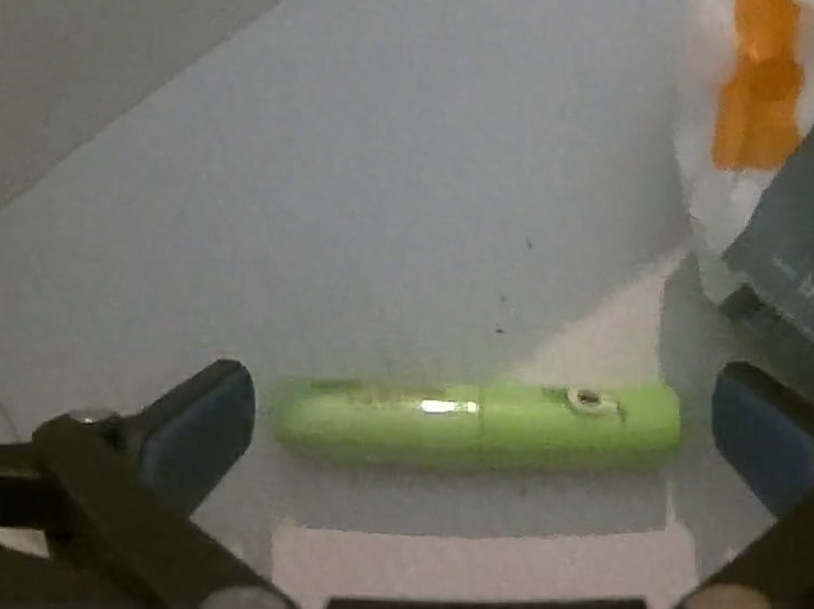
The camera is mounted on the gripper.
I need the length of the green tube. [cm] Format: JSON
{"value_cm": 7.6}
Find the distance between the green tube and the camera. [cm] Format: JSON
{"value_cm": 14.7}
